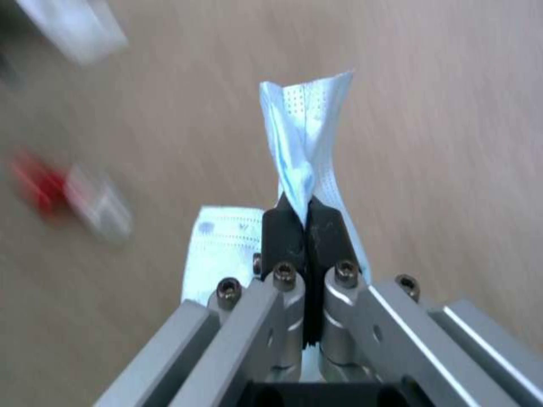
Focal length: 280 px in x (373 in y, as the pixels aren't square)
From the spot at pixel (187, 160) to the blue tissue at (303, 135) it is 0.170 metres.
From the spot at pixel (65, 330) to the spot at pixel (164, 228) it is 0.093 metres.
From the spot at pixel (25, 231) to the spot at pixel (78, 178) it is 0.053 metres.
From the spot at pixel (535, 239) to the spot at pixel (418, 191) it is 0.115 metres.
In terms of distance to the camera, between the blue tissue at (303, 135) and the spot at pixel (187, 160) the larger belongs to the spot at pixel (187, 160).
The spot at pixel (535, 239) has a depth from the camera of 0.267 metres.
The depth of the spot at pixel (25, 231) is 0.238 metres.
